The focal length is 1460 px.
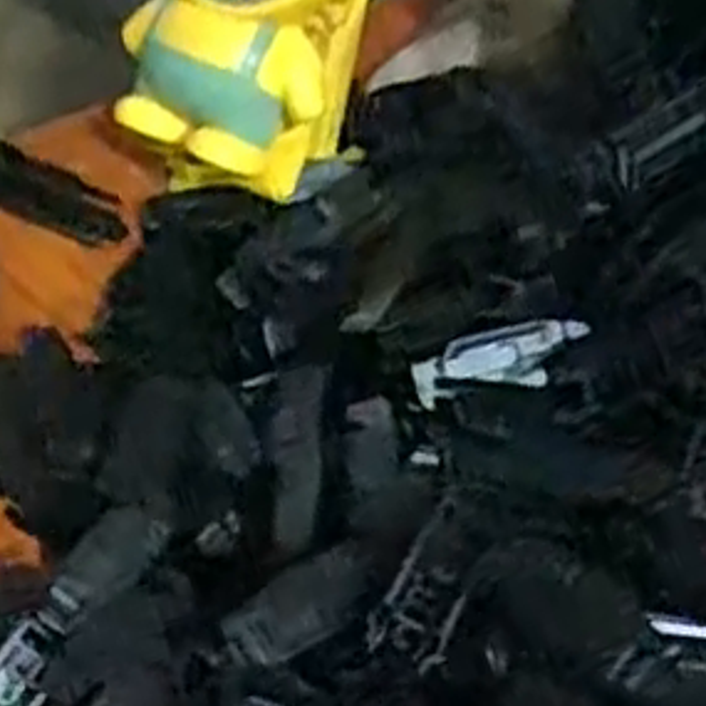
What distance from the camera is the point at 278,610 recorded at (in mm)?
359

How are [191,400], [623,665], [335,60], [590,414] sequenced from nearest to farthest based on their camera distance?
[623,665] → [590,414] → [191,400] → [335,60]

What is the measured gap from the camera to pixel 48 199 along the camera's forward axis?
0.515 meters

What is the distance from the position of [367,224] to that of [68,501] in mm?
133

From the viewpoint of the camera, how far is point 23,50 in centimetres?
104.1

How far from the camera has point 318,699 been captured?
0.344m

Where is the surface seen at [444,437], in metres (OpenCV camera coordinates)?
(0.023, 0.022, 0.376)

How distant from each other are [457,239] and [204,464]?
0.340ft

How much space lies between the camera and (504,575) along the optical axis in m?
0.350

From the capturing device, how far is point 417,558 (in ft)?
1.163

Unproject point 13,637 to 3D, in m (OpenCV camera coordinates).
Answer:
(-0.086, 0.072, 0.361)

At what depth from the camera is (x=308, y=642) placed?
35.2 centimetres

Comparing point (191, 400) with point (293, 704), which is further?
point (191, 400)

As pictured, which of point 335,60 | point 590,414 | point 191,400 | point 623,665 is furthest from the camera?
point 335,60

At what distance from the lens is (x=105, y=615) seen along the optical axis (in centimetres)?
36.7

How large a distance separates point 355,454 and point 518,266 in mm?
80

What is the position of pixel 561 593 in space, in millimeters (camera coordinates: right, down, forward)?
(48, 56, 347)

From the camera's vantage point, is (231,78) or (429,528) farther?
(231,78)

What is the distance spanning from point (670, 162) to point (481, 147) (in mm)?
62

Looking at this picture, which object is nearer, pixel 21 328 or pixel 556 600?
pixel 556 600

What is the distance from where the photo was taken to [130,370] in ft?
1.490

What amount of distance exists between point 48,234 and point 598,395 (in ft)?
0.737

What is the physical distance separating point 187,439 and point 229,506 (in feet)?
0.133
